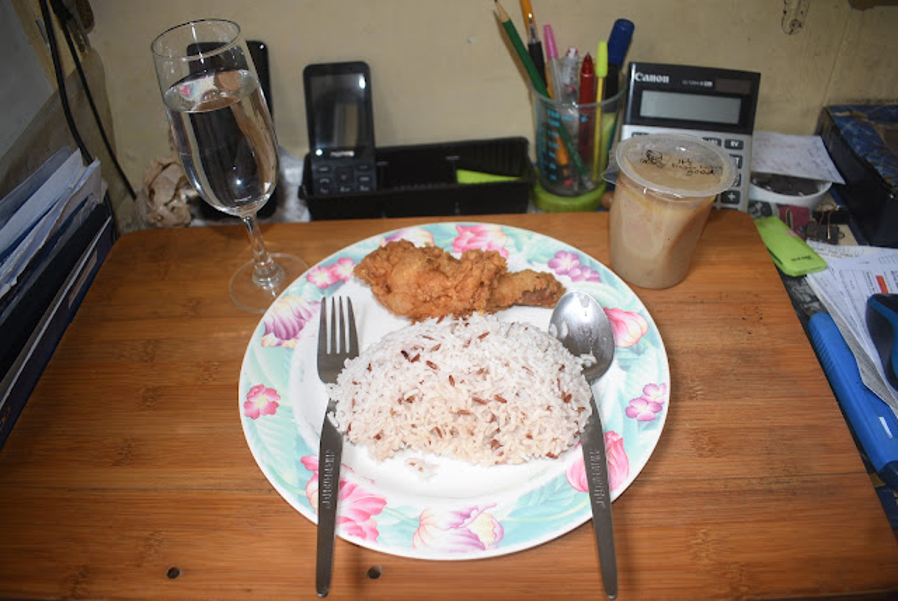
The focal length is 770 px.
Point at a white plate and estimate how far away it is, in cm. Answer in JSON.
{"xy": [449, 485], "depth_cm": 42.8}
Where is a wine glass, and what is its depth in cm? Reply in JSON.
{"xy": [226, 141], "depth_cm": 46.5}
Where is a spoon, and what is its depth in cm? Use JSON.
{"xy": [599, 344], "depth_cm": 48.0}
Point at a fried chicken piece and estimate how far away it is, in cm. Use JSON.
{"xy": [451, 281], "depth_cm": 50.2}
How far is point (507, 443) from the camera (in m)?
0.433
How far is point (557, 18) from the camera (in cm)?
61.9
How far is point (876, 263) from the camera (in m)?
0.581
